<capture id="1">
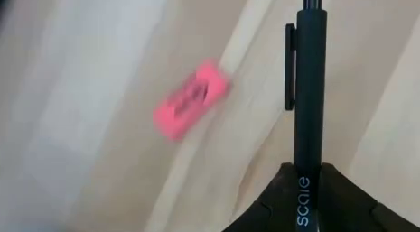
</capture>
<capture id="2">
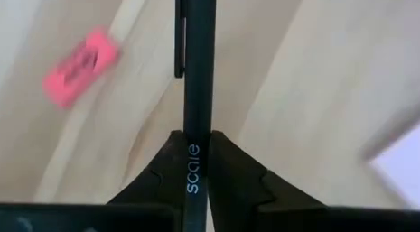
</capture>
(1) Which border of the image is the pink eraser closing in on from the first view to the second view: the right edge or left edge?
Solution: left edge
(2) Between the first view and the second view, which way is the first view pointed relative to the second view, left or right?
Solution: left
